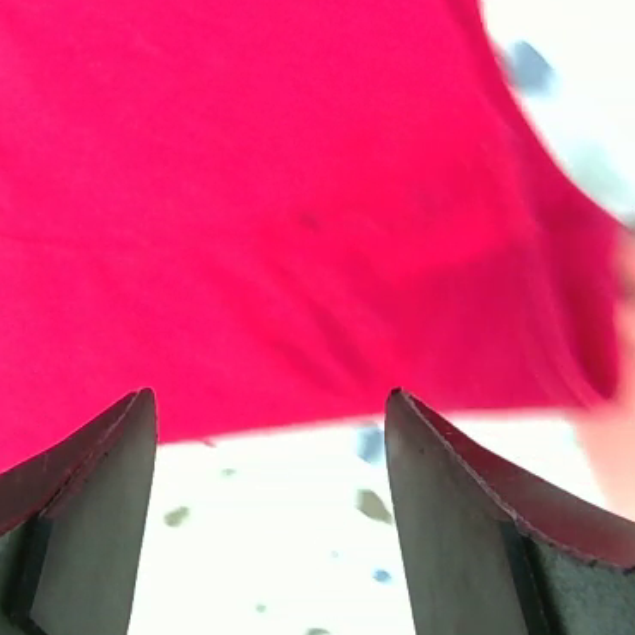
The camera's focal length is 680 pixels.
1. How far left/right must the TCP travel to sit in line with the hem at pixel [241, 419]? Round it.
Left by 0.01 m
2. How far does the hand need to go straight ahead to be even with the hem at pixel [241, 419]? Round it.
0.06 m
